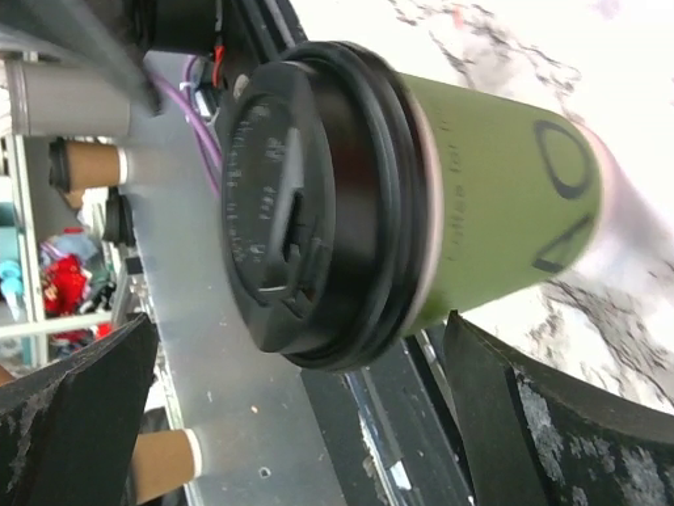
Tell me how far into the scene point 304,317 sits, measured from the camera.
Around 120 millimeters.

Tell me how far into the scene point 13,54 sits, measured from the camera.
Around 706 millimeters.

Tell me how far into the scene point 5,272 sits, measured from the camera.
Around 2056 millimeters.

Tell me how far into the scene point 261,101 sits, measured from the camera.
Around 137 millimeters.

